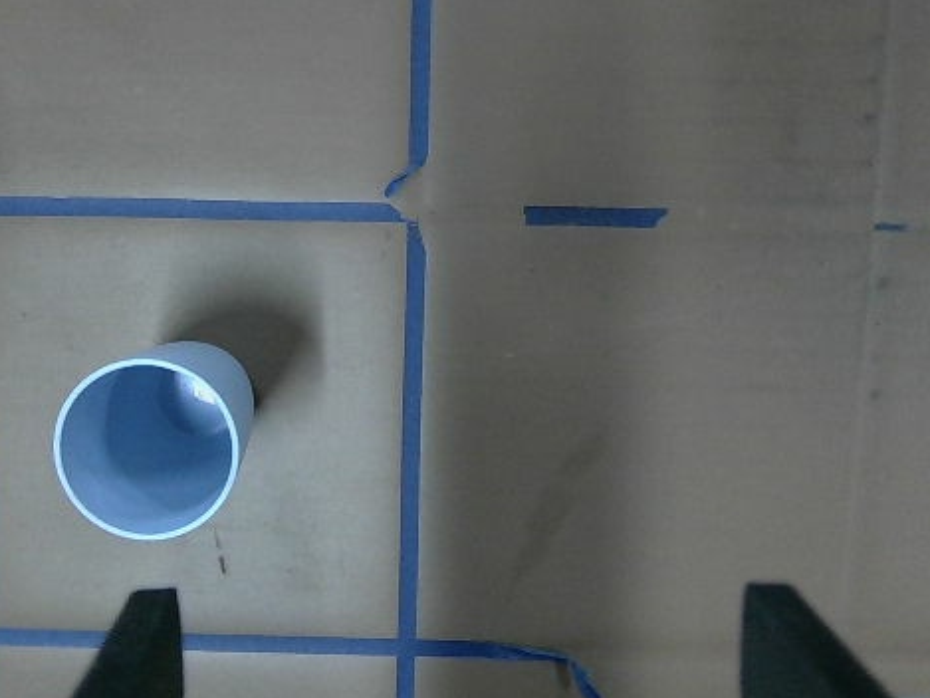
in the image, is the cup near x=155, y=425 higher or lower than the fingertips Higher.
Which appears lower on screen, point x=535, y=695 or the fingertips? Point x=535, y=695.
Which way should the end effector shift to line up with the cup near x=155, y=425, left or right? Left.
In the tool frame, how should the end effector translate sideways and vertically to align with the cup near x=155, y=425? Left 13.9 centimetres, then down 6.0 centimetres.
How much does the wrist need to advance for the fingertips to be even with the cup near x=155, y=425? 31.7 centimetres.
